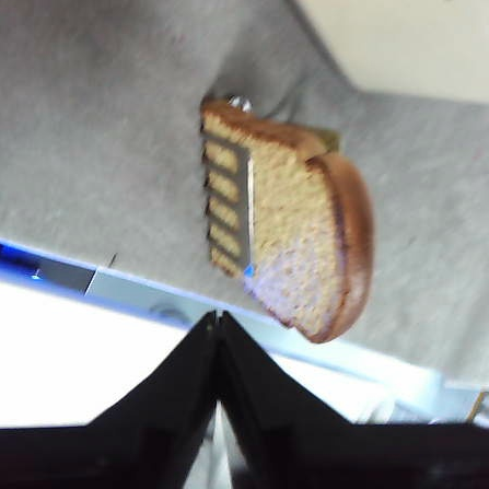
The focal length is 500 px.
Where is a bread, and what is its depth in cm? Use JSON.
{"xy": [312, 209], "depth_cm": 23.1}
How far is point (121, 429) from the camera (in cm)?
6.0
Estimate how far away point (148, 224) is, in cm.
31.4
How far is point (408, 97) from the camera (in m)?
0.445
